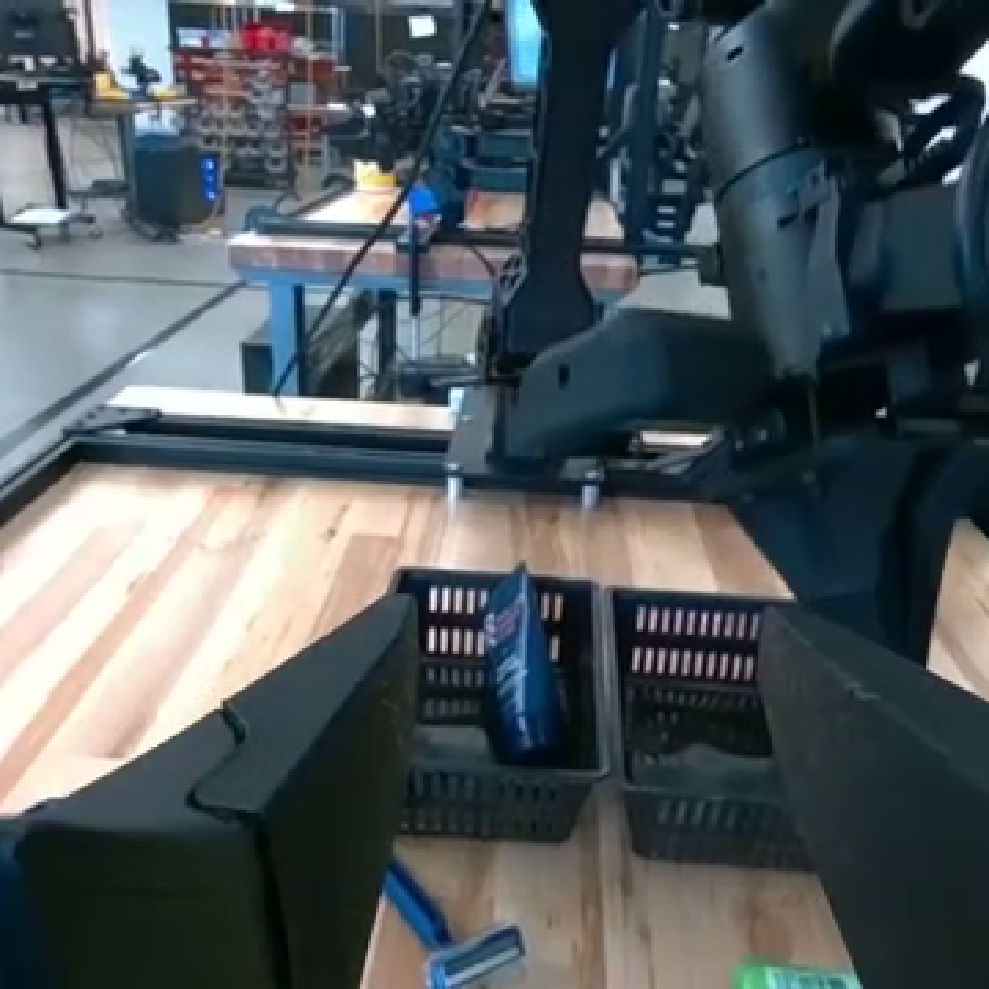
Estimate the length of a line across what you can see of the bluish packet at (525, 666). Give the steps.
Actual size ≈ 3.4 cm
Opposite edges: (487, 669), (553, 664)
Apparent size = √((553 − 487)² + (669 − 664)²) = 66 px
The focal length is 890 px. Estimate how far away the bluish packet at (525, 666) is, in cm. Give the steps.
Distance from the camera = focal length × actual size / apparent size = 890 × 3.4 / 66 = 45.8 cm
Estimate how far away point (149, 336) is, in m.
3.676
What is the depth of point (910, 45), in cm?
21.6
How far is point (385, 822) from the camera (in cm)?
8.7
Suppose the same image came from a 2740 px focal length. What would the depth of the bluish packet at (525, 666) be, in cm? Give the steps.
Distance from the camera = focal length × actual size / apparent size = 2740 × 3.4 / 66 = 141.2 cm
